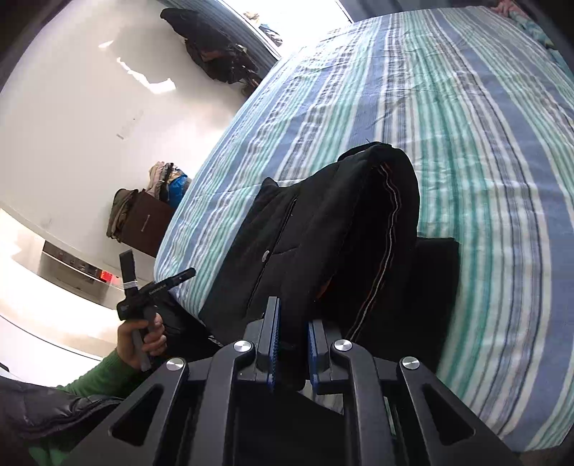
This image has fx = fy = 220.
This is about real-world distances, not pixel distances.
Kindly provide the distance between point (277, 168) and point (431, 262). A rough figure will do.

0.38 meters

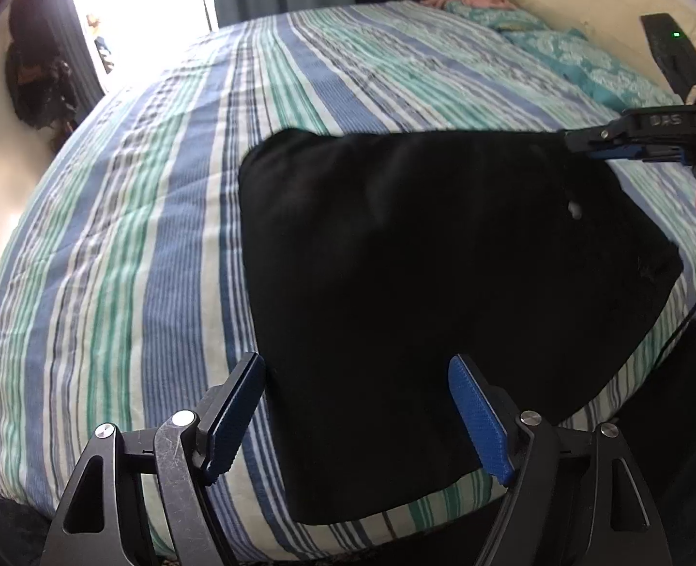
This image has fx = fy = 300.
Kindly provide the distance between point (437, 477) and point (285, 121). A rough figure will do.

0.39 meters

